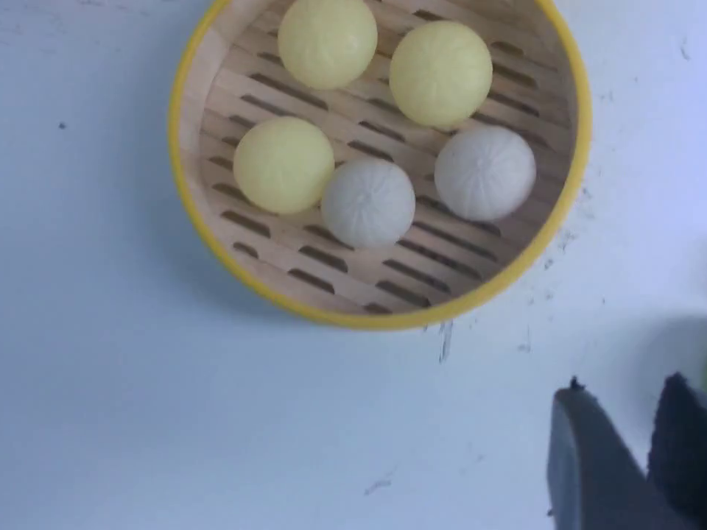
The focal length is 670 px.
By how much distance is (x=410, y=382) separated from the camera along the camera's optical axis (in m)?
0.40

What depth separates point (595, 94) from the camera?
39.8cm

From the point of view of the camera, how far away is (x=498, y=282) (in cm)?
33.3

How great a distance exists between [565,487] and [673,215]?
34.0 centimetres

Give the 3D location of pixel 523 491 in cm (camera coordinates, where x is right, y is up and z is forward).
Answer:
(9.8, -13.1, 38.3)

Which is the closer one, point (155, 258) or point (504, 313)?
point (504, 313)

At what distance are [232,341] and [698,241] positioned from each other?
28.4 cm

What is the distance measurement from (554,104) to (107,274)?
301 mm

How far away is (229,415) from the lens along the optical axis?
0.42 m

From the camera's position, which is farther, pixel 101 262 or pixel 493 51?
pixel 101 262

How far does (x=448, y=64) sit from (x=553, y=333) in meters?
0.16

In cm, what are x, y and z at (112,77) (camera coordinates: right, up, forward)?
(-16.3, 12.7, 45.8)

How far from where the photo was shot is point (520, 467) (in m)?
0.39

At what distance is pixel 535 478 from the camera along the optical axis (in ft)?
1.26

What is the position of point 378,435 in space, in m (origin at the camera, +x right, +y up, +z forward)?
(0.015, -0.103, 0.403)

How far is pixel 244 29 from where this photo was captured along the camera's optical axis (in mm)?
397

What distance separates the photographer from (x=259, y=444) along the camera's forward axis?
41.7 cm

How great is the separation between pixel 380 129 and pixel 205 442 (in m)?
0.22

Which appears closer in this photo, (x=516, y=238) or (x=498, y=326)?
(x=516, y=238)

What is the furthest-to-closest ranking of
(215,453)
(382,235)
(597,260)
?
(215,453), (597,260), (382,235)

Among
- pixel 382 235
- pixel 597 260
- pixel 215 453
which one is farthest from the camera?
pixel 215 453

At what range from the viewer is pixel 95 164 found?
17.98 inches

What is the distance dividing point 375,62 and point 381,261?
11.7 centimetres
